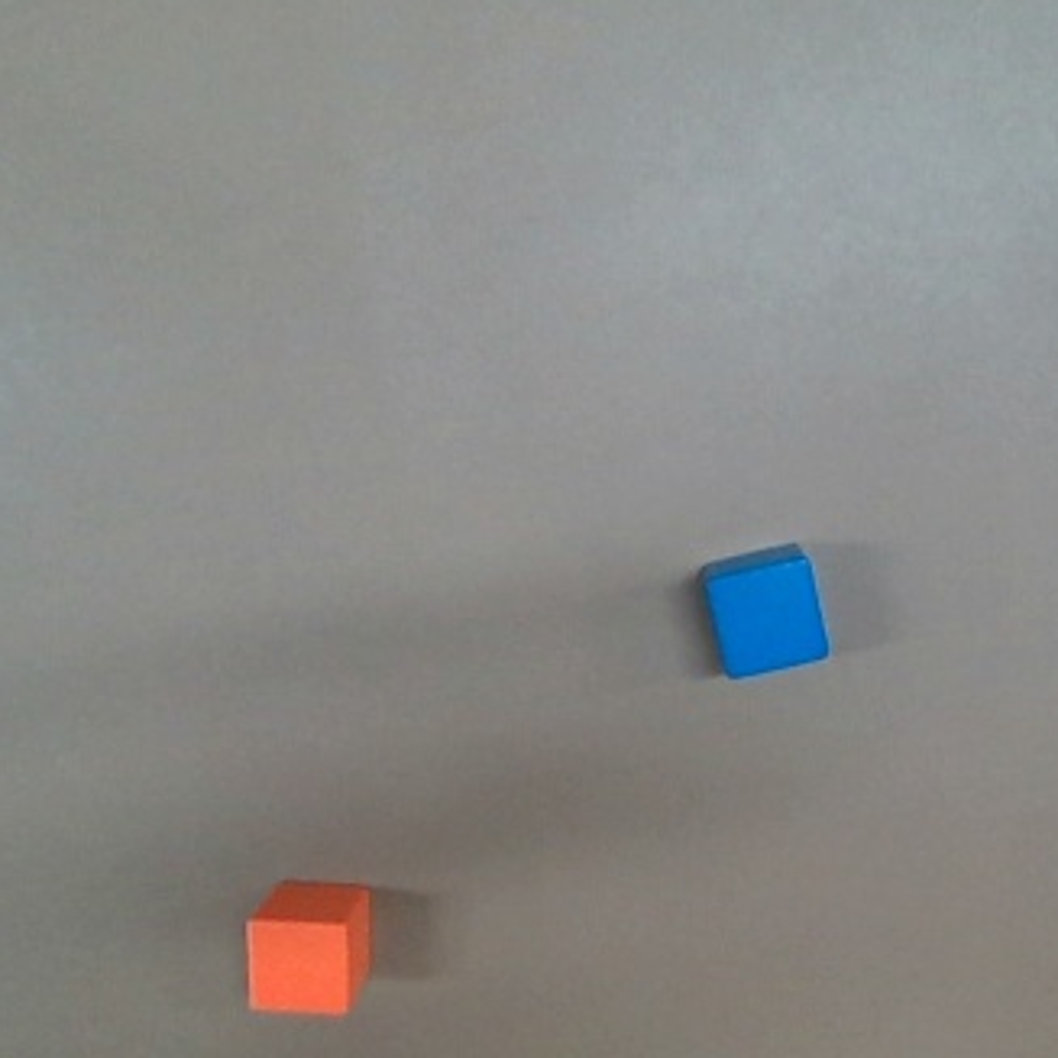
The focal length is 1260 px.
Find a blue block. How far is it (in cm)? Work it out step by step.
Location: (761, 596)
Opposite edges: (752, 553), (781, 669)
Span in the image = sqrt((781 - 752)^2 + (669 - 553)^2) = 120 px
Physical span ≈ 5.6 cm
Depth = focal length * physical span / span in the image = 1260 * 5.6 / 120 = 58.8 cm
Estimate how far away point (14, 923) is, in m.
0.666
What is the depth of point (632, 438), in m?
0.610
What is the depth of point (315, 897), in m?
0.647
